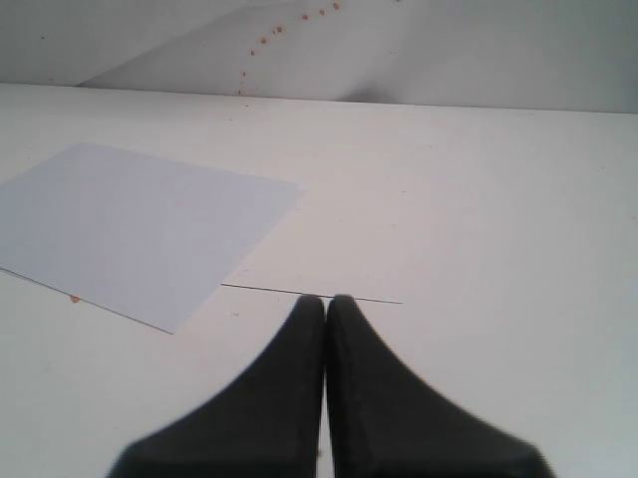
Operator question: is the paper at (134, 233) on the right of the gripper?
Answer: No.
How far from the camera would you say the paper is? I need it in mm.
Answer: 443
